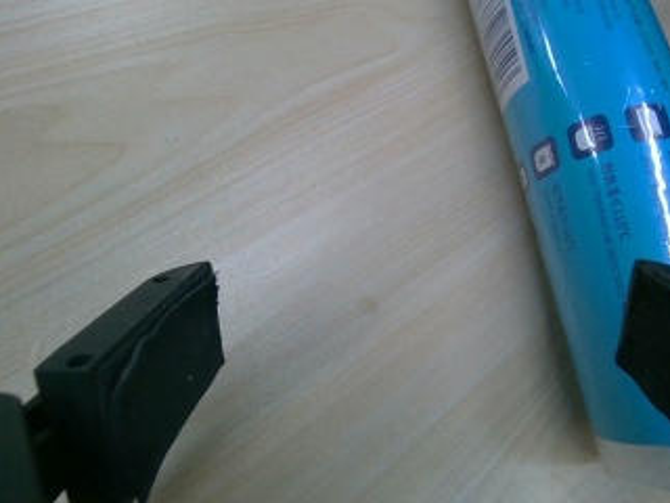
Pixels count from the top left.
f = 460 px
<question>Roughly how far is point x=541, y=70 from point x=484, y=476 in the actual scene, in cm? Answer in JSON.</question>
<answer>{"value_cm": 13.5}</answer>
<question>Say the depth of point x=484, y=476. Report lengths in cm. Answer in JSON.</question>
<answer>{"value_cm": 13.8}</answer>
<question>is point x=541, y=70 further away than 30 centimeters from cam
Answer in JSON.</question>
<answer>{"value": false}</answer>
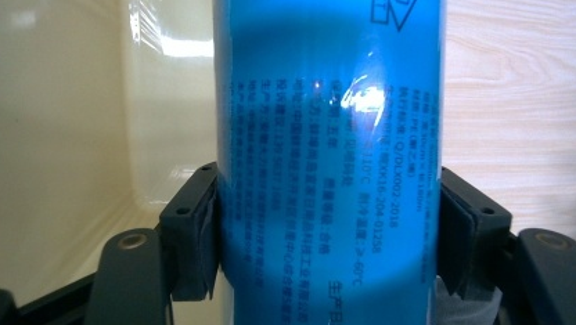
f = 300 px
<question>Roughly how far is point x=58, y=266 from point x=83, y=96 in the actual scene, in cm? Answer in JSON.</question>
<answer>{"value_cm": 9.4}</answer>
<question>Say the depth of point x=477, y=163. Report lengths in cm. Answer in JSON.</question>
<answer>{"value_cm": 33.4}</answer>
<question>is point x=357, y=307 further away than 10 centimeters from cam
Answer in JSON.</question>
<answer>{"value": false}</answer>
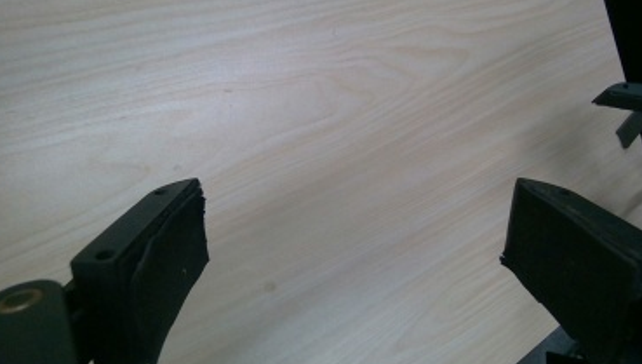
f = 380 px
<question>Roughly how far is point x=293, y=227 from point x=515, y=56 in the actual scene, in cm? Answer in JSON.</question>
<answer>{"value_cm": 23.3}</answer>
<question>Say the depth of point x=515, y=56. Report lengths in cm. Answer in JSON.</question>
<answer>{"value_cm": 30.6}</answer>
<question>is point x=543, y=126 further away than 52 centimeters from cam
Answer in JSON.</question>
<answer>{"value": false}</answer>
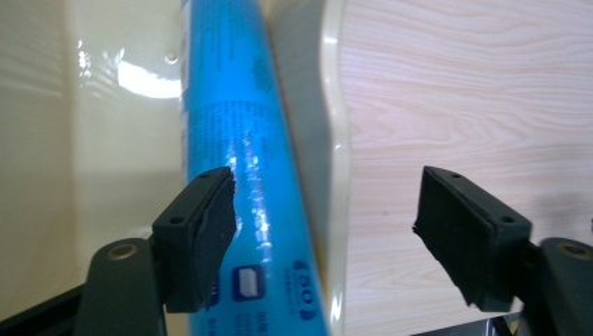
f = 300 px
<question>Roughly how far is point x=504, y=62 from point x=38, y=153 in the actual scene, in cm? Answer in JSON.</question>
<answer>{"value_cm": 45.8}</answer>
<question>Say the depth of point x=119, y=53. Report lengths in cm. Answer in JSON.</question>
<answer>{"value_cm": 23.3}</answer>
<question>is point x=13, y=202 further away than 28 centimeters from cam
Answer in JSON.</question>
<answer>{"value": false}</answer>
